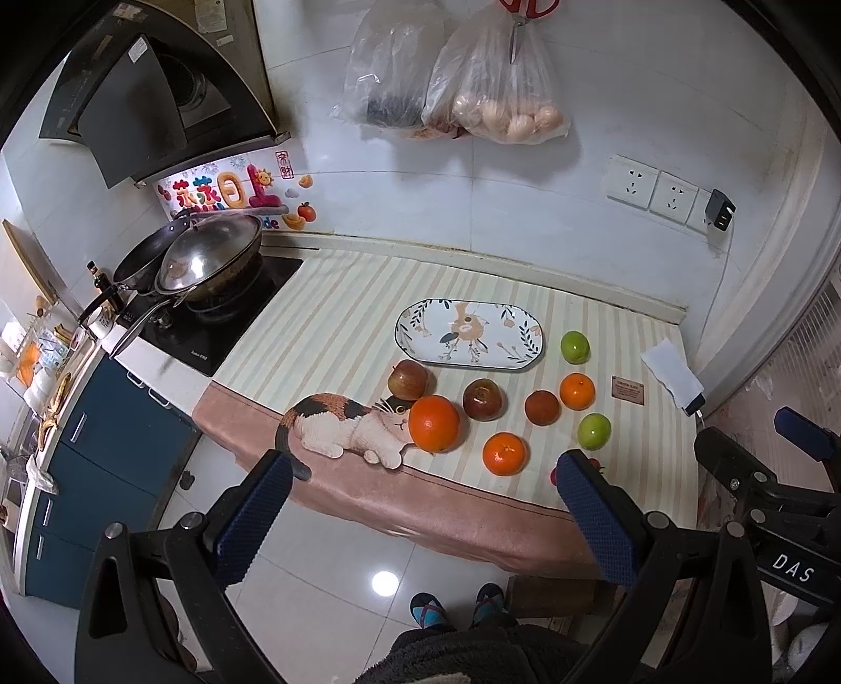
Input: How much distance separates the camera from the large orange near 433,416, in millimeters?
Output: 454
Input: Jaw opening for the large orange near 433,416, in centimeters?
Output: 7.4
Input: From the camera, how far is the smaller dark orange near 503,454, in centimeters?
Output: 42.9
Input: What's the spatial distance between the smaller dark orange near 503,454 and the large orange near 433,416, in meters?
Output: 0.114
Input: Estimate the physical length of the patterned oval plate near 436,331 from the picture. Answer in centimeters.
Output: 28.1
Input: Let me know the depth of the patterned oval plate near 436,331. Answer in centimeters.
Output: 62.5
